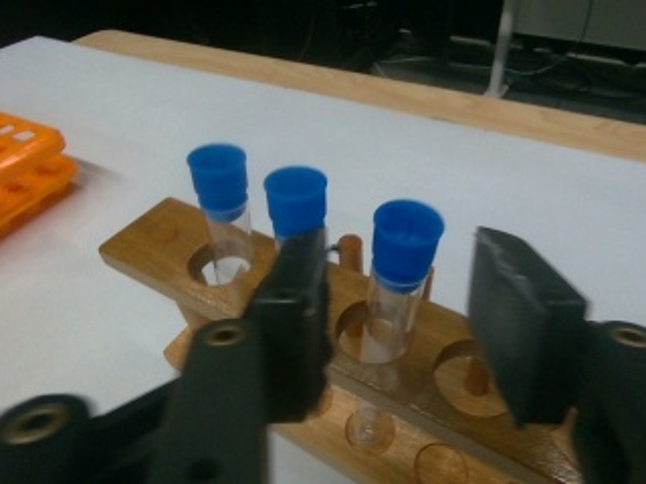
Measured from the camera, the wooden rack at (160, 251) is 6.3 in away.
The camera is separated from point (469, 33) by 75.9 in.
Looking through the camera, point (499, 287) is about 3.1 in away.
The distance from the camera to point (537, 263) is 3.0 in.
The range offset of point (628, 71) beyond point (251, 263) is 60.8 in.
